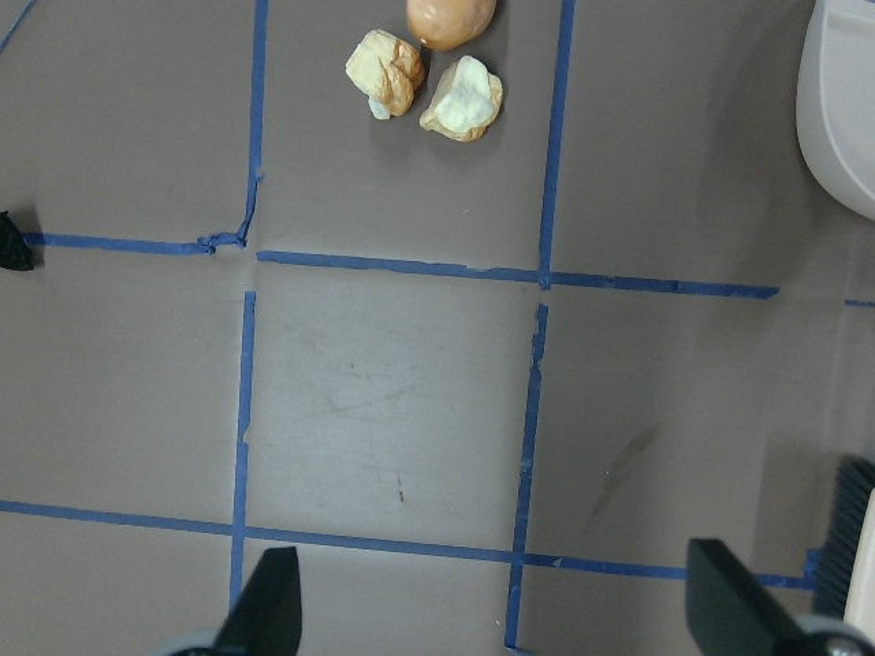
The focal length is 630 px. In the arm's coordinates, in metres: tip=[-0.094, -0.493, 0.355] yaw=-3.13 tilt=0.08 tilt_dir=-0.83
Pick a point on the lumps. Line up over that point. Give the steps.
Lumps: at (388, 71)
Spot straight below the gripper: (482, 374)
Error right in the picture ≈ -0.065 m
Error up in the picture ≈ 0.229 m
Picture right, in the arm's axes = (cos(yaw), sin(yaw)) = (cos(-3.13), sin(-3.13)) = (-1.000, -0.012)
Picture up, in the arm's axes = (-sin(yaw), cos(yaw)) = (0.012, -1.000)
Move = error right × picture right + error up × picture up = -0.065 × (-1.000, -0.012) + 0.229 × (0.012, -1.000) = (0.068, -0.228) m
Target = tip + move = (-0.094, -0.493) + (0.068, -0.228) = (-0.026, -0.721) m
Length of the move = √(0.068² + (-0.228)²) = 0.238 m
Lined up already (within 0.02 m)? 0.238 ≥ 0.02, so no
